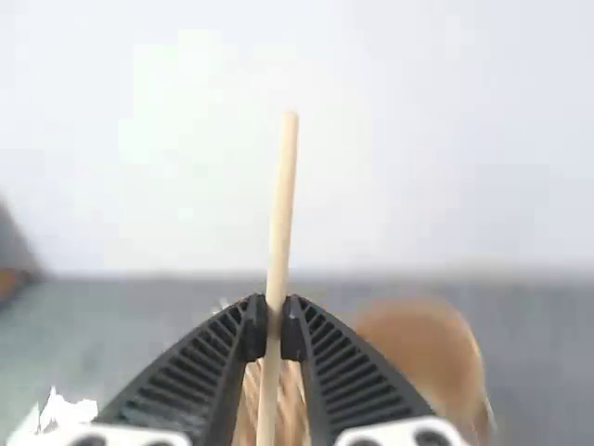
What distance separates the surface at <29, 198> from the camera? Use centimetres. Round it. Estimated at 58 centimetres.
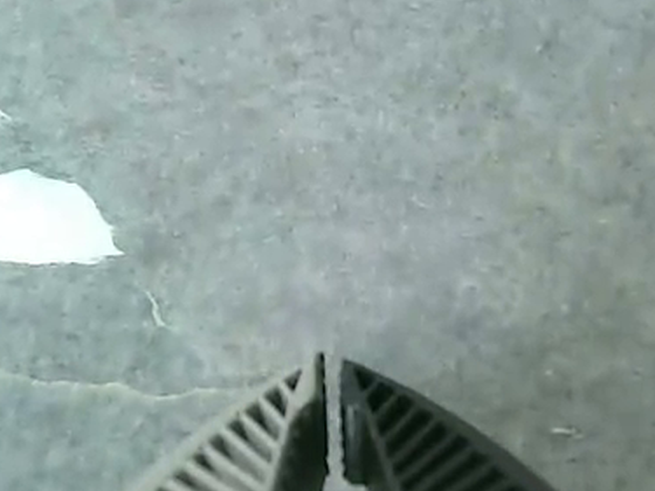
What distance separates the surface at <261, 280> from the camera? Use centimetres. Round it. Estimated at 20 centimetres.
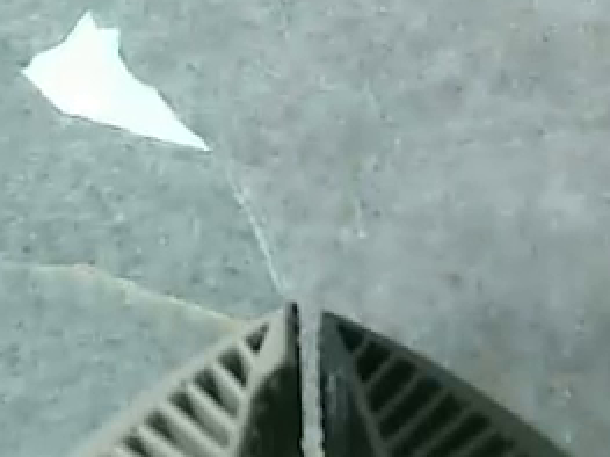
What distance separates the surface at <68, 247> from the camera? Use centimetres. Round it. Estimated at 20 centimetres.
